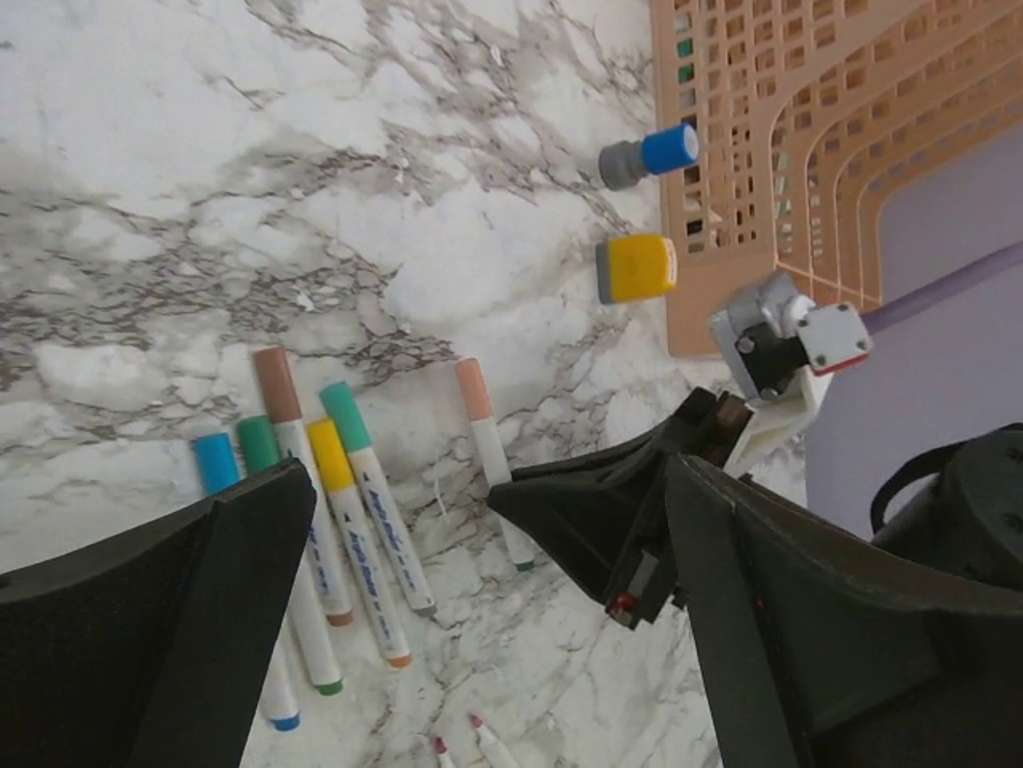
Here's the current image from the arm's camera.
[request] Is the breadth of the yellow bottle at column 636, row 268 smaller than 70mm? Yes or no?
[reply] Yes.
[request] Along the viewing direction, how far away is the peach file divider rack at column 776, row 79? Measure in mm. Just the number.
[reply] 449
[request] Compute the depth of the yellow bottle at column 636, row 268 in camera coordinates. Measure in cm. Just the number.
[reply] 41.9
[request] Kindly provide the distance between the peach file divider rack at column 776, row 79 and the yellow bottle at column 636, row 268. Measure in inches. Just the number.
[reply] 7.2
